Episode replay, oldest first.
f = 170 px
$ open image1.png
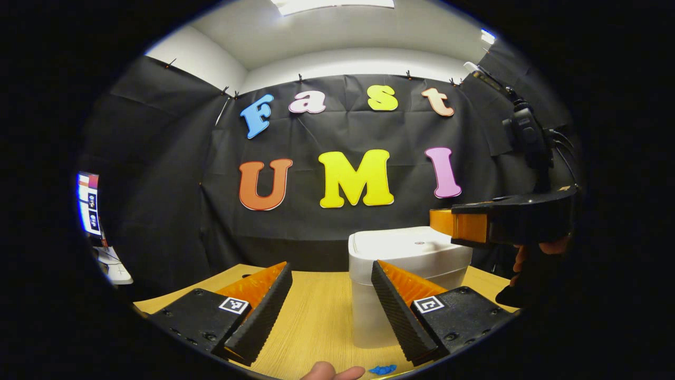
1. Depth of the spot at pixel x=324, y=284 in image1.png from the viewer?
55.0cm
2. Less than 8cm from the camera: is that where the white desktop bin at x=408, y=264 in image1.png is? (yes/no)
no
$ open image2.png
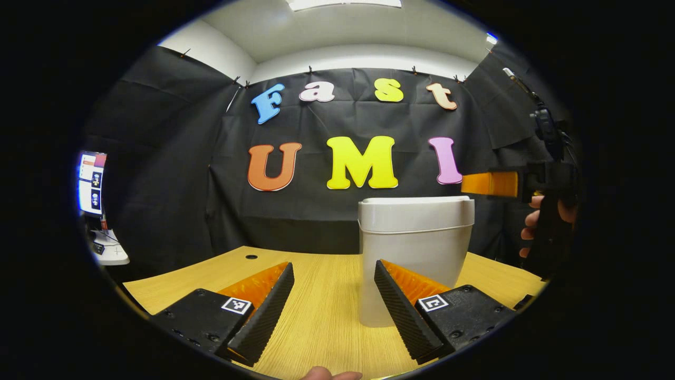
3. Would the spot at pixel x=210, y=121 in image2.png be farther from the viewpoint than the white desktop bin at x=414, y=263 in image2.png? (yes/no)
yes
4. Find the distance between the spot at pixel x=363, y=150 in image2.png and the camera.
82.7cm
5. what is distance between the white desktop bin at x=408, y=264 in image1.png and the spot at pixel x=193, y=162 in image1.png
101.8cm
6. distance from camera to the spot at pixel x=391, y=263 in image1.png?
17.1cm
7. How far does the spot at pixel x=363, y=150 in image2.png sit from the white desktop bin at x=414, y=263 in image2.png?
72.3cm
